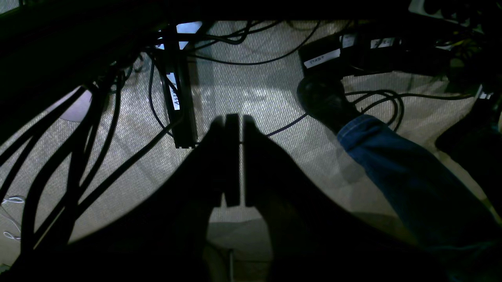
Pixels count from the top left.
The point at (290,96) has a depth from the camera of 608 millimeters.
